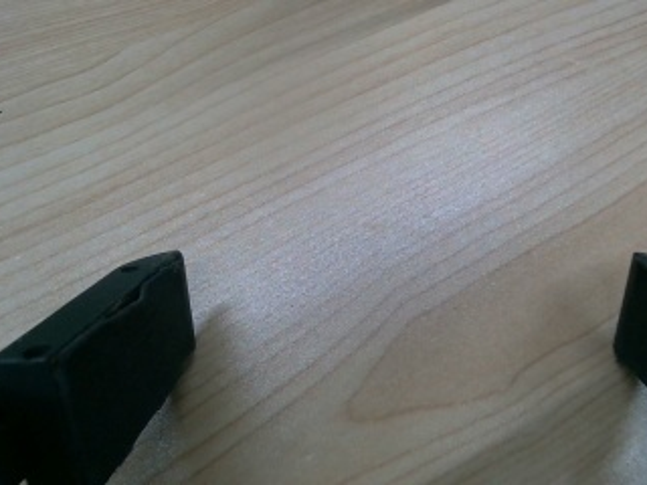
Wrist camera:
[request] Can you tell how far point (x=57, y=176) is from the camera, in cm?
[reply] 12.3 cm
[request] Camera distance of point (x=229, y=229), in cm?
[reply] 11.3 cm
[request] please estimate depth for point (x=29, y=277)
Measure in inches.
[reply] 4.3 in
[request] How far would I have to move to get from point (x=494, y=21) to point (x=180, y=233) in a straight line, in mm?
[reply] 121 mm
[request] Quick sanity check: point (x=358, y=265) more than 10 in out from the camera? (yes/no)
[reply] no
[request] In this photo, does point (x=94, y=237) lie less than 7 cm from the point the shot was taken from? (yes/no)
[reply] no
